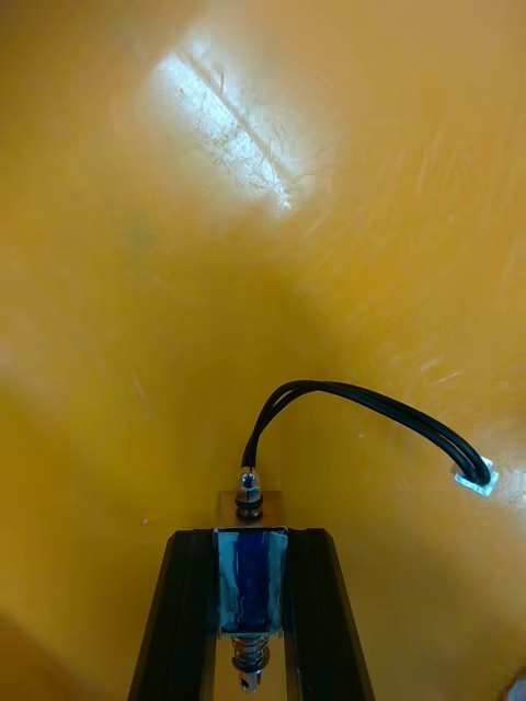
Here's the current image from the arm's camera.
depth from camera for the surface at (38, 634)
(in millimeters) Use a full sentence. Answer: The camera sees the surface at (38, 634) at a depth of 121mm.
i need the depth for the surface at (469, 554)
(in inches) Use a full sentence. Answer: The estimated depth of the surface at (469, 554) from the camera is 4.6in.
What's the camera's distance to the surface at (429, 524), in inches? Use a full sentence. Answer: The distance from the camera to the surface at (429, 524) is 4.5in.
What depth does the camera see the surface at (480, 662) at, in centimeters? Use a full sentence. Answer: From the viewpoint of this photo, the surface at (480, 662) is 12.4cm away.
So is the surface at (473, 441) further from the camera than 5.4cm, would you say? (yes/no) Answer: yes
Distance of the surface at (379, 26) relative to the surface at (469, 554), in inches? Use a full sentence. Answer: The direct distance between the surface at (469, 554) and the surface at (379, 26) works out to 5.2in.
